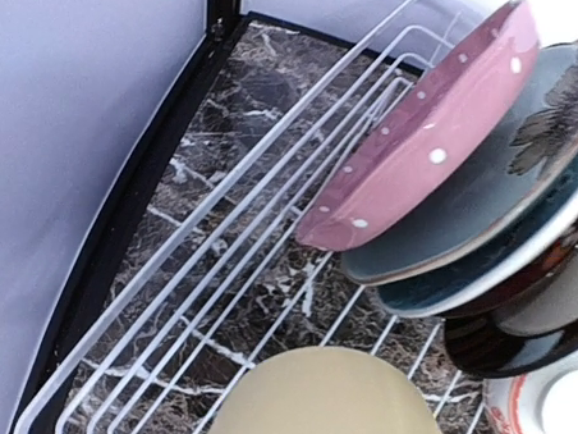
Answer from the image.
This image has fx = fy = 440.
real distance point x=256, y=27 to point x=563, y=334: 37.7 cm
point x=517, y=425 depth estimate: 21.4 cm
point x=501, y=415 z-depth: 22.7 cm
